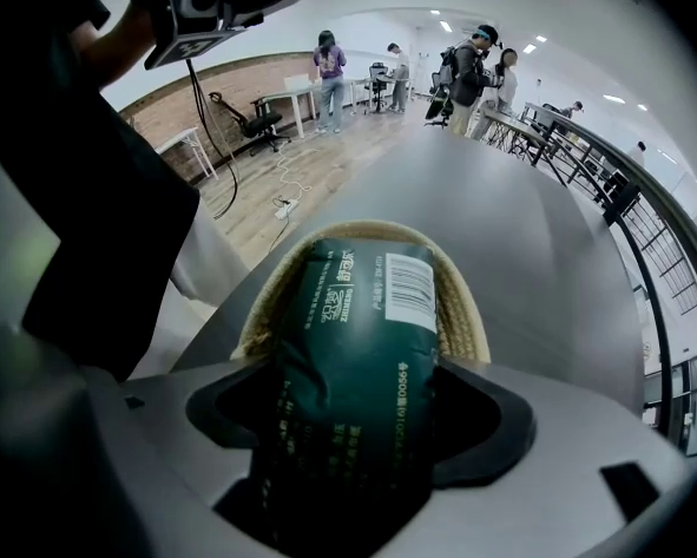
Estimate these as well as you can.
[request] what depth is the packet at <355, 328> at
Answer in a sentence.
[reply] The camera is 96 millimetres from the packet at <355, 328>.
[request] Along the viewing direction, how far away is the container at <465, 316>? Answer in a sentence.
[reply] The container at <465, 316> sits about 100 millimetres away.
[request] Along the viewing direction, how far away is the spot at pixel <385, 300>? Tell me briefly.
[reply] Somewhere near 102 millimetres.
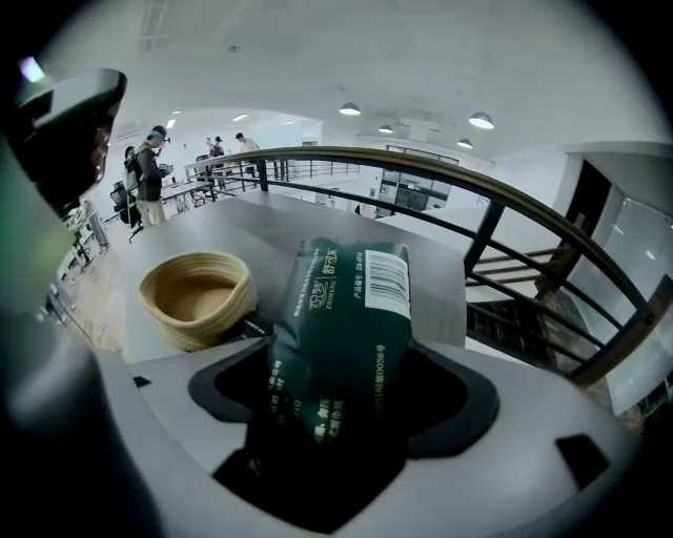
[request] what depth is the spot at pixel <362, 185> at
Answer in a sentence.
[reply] The camera is 6994 millimetres from the spot at pixel <362, 185>.
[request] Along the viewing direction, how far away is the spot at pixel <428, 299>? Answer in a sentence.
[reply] The spot at pixel <428, 299> sits about 306 millimetres away.
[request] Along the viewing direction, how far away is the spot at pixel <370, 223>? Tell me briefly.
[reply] Somewhere near 623 millimetres.
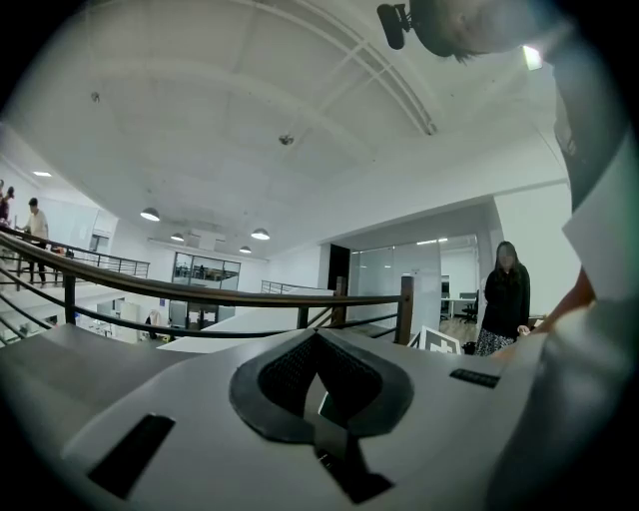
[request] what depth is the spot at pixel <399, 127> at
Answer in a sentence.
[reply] The camera is 1860 millimetres from the spot at pixel <399, 127>.
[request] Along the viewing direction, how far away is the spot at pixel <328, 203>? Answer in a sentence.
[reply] The spot at pixel <328, 203> sits about 3605 millimetres away.
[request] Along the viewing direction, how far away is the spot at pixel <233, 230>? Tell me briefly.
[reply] Somewhere near 6377 millimetres.
